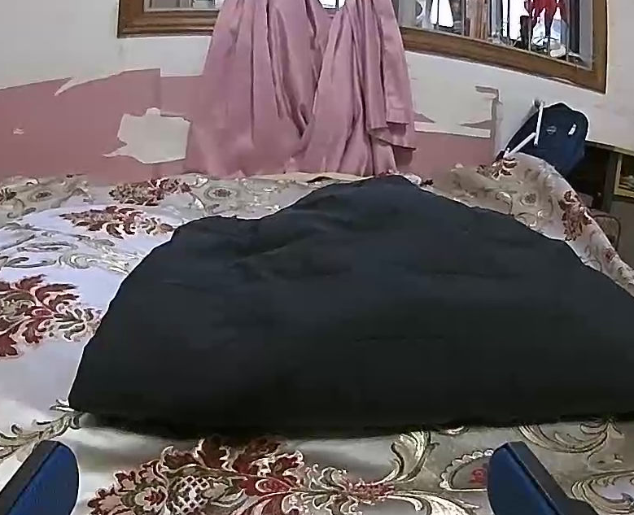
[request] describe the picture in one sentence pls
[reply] A black piece of fabric or clothing lies on a floral-patterned bedspread, with pink curtains hanging by a wood-framed window behind it and two blue gripper fingertips at the bottom corners.
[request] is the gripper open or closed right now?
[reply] The gripper is open.
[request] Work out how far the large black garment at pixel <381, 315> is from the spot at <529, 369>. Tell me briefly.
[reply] Approximately 0.12 m.
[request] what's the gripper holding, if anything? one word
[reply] Nothing
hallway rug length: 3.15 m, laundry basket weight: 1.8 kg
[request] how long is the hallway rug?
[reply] The hallway rug is 3.15 m long.
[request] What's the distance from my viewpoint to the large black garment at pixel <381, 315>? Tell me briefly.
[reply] Maybe 0.34 m.
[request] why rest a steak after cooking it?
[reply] So it keeps its juices
